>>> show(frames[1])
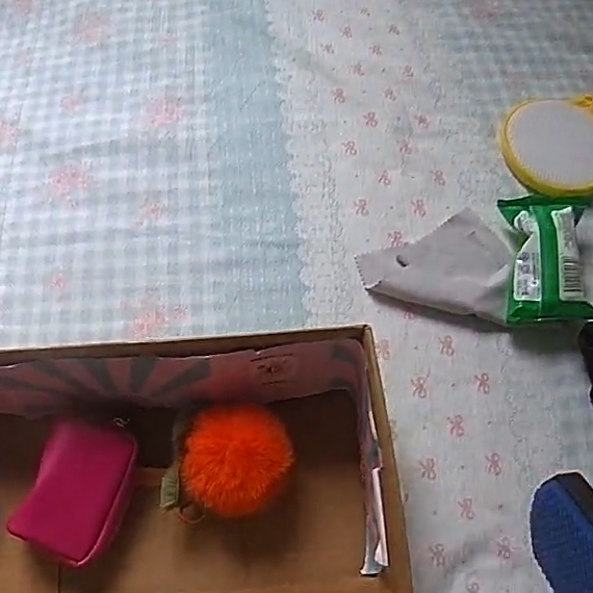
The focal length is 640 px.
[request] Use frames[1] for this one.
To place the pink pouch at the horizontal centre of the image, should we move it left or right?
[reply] right
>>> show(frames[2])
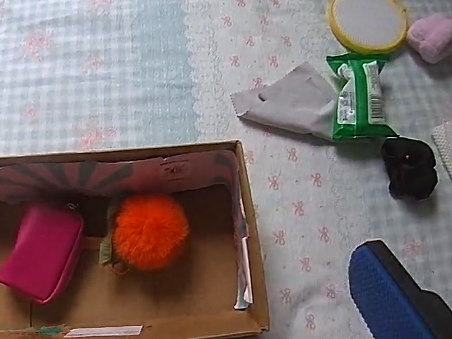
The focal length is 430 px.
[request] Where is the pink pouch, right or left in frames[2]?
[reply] left
